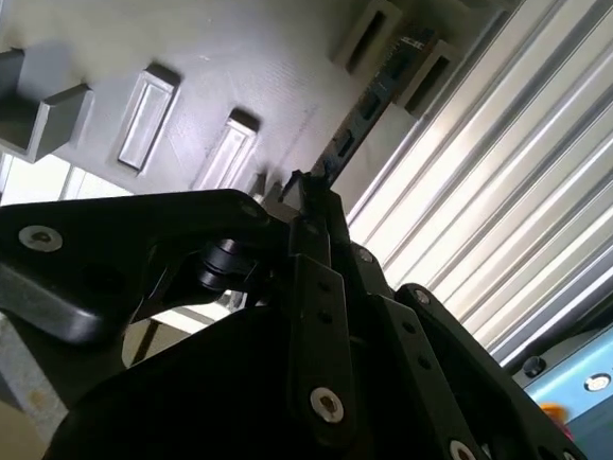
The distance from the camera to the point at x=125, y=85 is 21.4 cm.
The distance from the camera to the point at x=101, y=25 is 20.0 cm.
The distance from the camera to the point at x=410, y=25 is 20.5 cm.
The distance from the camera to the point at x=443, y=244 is 27.9 cm.
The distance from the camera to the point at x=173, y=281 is 9.9 cm.
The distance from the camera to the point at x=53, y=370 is 6.2 cm.
